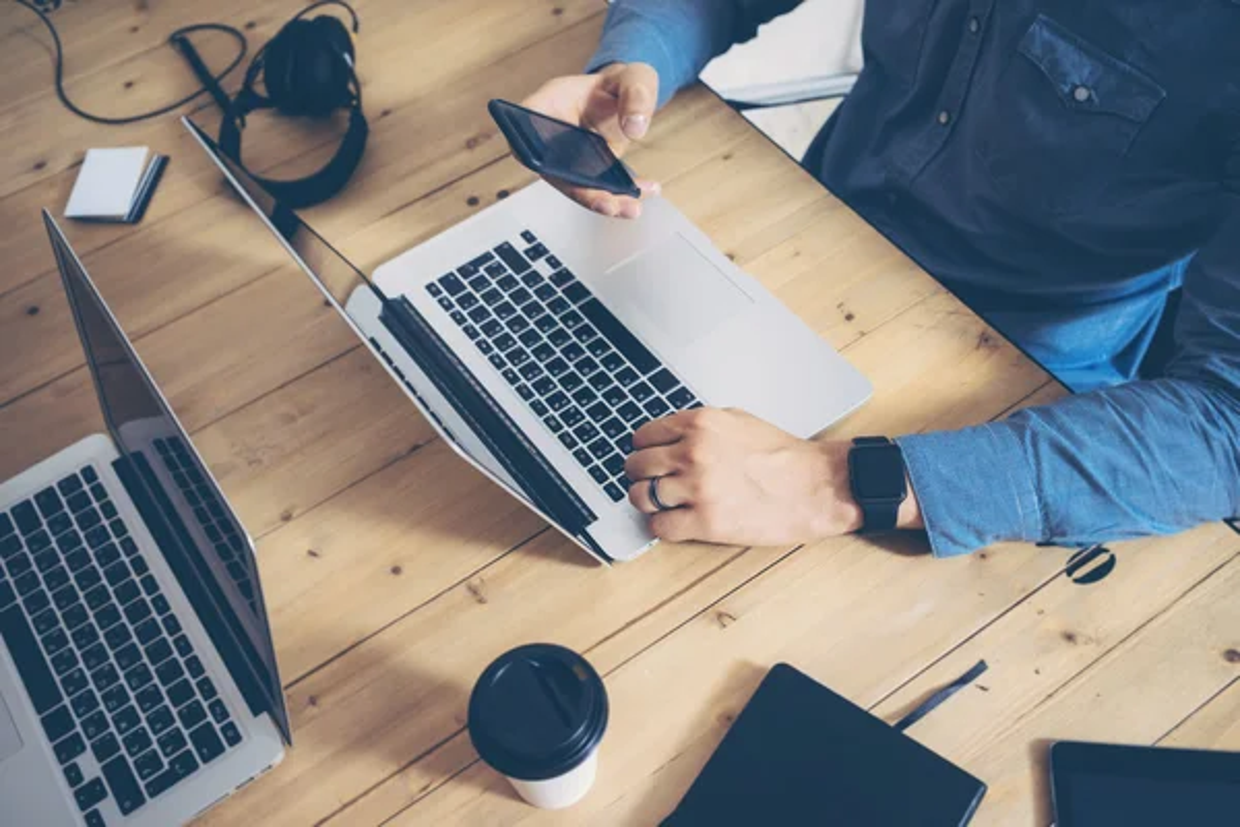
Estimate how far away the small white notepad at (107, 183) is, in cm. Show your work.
Edge pixels: (64, 216), (147, 146)
True span: about 12.1 cm
Span in the image = sqrt((147 - 64)^2 + (216 - 146)^2) = 109 px
Focal length: about 960 px
Depth = focal length * true span / span in the image = 960 * 12.1 / 109 = 106.6 cm
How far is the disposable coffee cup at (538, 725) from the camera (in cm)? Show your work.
Edge pixels: (539, 642), (539, 808)
True span: about 11.5 cm
Span in the image = 808 - 642 = 166 px
Depth = focal length * true span / span in the image = 960 * 11.5 / 166 = 66.5 cm
